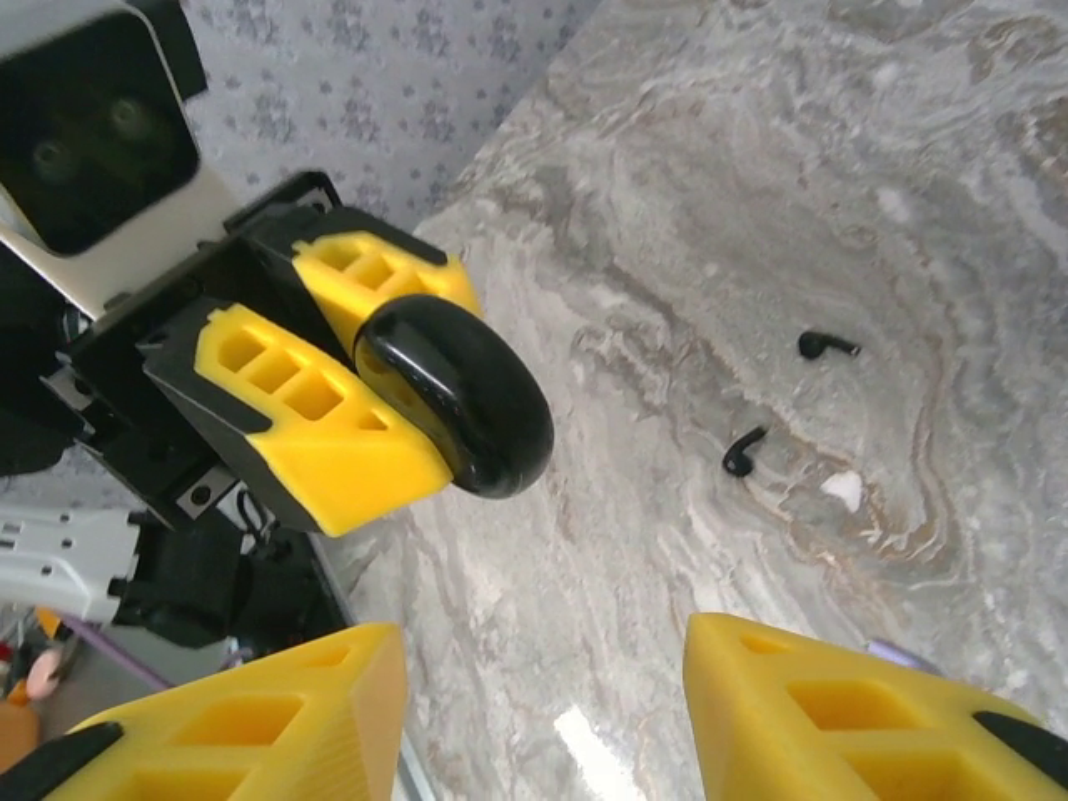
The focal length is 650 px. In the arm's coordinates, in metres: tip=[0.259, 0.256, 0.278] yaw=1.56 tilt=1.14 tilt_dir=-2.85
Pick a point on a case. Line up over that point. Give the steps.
Case: pixel (459, 401)
Spot straight below the gripper: (882, 774)
Offset right in the picture ≈ -0.016 m
Offset up in the picture ≈ 0.048 m
Picture right, in the arm's axes = (cos(yaw), sin(yaw)) = (cos(1.56), sin(1.56)) = (0.011, 1.000)
Picture up, in the arm's axes = (-sin(yaw), cos(yaw)) = (-1.000, 0.011)
Move = offset right · picture right + offset up · picture up = -0.016 · (0.011, 1.000) + 0.048 · (-1.000, 0.011) = (-0.048, -0.015) m
New position = tip + move = (0.259, 0.256) + (-0.048, -0.015) = (0.211, 0.241) m
Length of the move = √((-0.048)² + (-0.015)²) = 0.050 m
Lined up before moving (within 0.02 m)? 0.050 ≥ 0.02, so no
